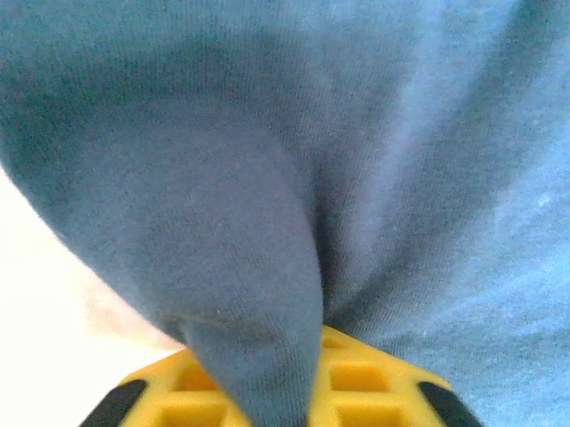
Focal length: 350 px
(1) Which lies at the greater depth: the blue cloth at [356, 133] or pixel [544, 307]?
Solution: pixel [544, 307]
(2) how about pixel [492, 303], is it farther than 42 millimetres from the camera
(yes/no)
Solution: yes
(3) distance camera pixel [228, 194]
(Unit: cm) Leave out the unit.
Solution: 7.2
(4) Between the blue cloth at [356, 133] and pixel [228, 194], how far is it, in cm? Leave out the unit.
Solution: 3.5
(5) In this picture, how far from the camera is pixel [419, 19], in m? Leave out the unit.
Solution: 0.078
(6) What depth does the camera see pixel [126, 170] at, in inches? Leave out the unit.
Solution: 2.9
